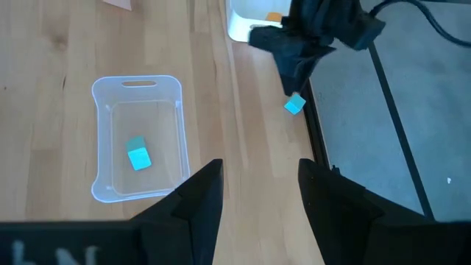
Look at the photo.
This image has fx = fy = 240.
end effector tip to the teal block distance ... 17.4 inches.
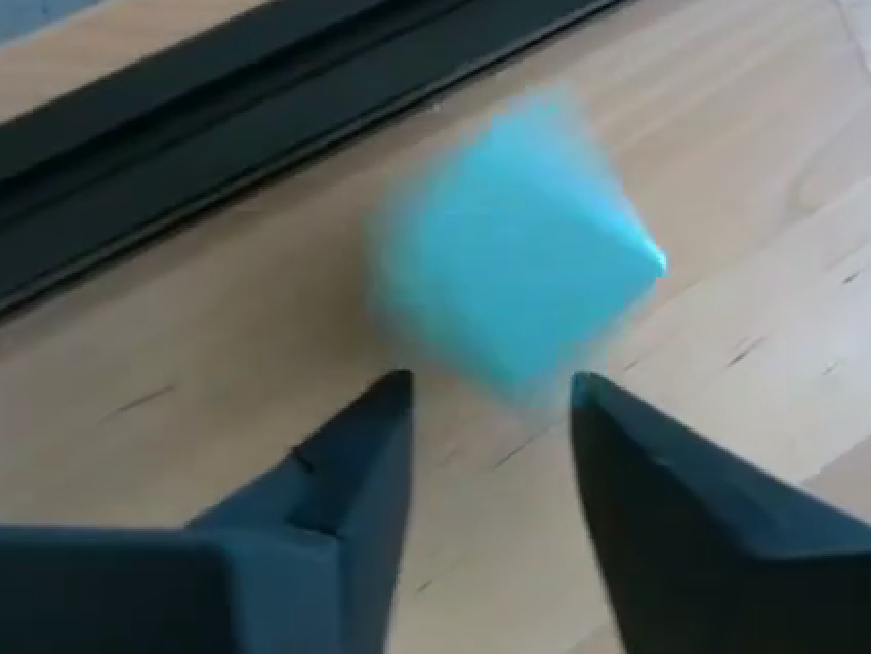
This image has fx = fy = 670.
end effector tip to the blurred teal block distance ... 1.0 inches.
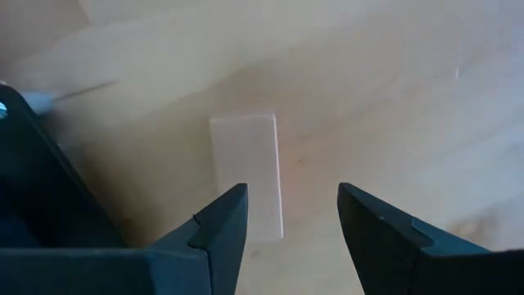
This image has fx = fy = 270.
end effector tip to the pale block seen at (245, 177) distance ... 1.8 inches.
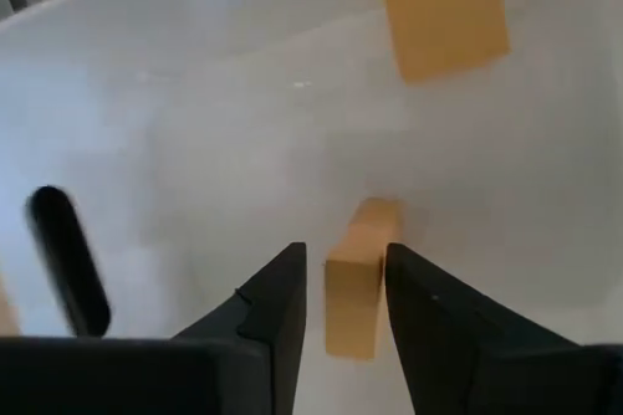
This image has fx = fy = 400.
end effector tip to the white plastic tub seen at (219, 129) distance ... 3.3 inches.
